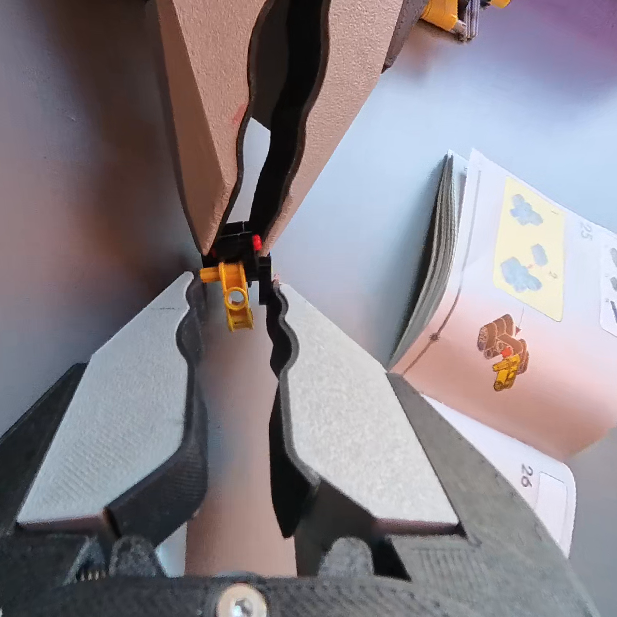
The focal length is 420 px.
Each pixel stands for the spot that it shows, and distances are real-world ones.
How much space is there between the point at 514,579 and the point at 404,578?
0.015 m

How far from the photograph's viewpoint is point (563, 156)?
26.2 centimetres

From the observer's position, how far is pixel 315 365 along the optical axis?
0.318 feet

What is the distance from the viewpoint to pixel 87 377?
0.084 metres

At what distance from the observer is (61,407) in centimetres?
7.5

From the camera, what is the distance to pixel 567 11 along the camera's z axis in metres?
0.294

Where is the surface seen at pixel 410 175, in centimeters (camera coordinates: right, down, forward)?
(4.4, -6.1, 20.8)

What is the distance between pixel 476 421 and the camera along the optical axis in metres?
0.192

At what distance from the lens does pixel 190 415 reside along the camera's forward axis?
0.078 meters

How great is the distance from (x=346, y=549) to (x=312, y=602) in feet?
0.036

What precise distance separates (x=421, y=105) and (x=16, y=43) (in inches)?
6.97

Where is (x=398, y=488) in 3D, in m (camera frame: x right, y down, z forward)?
(0.014, 0.030, 0.071)

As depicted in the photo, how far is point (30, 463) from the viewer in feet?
0.208

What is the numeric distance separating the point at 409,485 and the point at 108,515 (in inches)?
1.92

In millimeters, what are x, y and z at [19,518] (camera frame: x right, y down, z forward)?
(-44, 32, 56)

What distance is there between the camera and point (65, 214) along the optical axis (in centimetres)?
13.1
